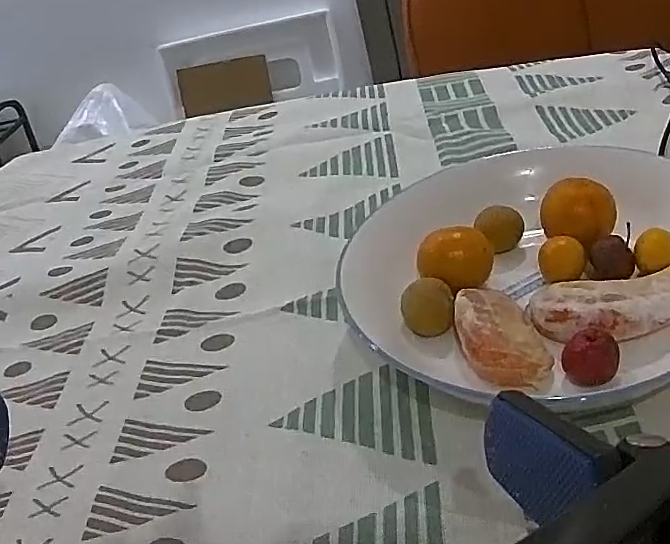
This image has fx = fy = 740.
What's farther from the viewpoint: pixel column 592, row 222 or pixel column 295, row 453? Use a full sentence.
Depth comparison of pixel column 592, row 222 and pixel column 295, row 453: the farther is pixel column 592, row 222.
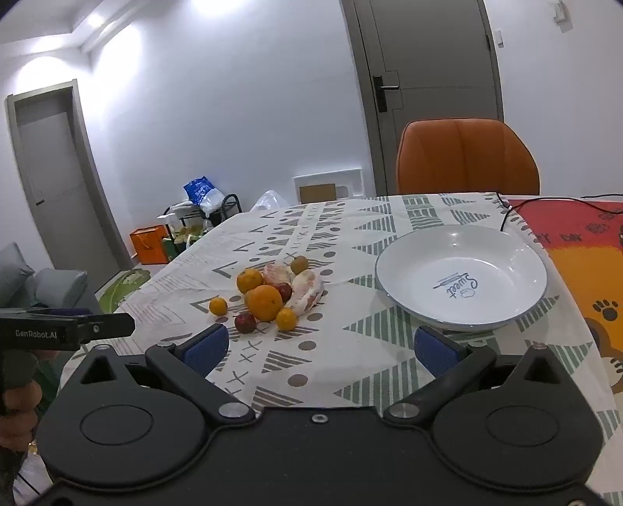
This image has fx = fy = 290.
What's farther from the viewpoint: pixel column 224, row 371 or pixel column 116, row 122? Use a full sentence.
Depth comparison of pixel column 224, row 371 and pixel column 116, row 122: the farther is pixel column 116, row 122.
